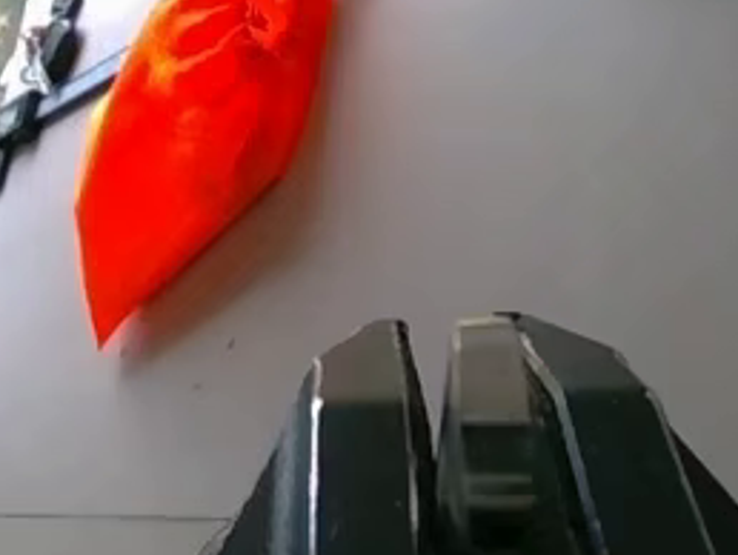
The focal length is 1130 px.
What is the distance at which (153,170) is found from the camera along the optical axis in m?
0.485

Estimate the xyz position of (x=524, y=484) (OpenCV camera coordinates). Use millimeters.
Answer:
(9, 12, 67)

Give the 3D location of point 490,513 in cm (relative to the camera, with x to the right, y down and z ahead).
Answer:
(0.7, 1.4, 6.5)

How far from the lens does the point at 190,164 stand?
47.2cm

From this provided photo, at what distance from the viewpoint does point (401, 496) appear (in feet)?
0.227

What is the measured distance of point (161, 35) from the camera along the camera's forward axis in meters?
0.470

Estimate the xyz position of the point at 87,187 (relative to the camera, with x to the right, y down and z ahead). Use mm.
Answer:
(-129, -40, 516)

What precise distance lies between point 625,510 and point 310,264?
38.7 cm

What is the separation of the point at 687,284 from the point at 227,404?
229 millimetres

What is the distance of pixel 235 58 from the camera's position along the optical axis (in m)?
0.463

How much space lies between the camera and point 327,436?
75 mm

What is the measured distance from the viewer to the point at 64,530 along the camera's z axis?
56.2 cm

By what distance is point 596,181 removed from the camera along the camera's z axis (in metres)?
0.337

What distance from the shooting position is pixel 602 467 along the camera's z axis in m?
0.071

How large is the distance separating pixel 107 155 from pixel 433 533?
0.450 metres
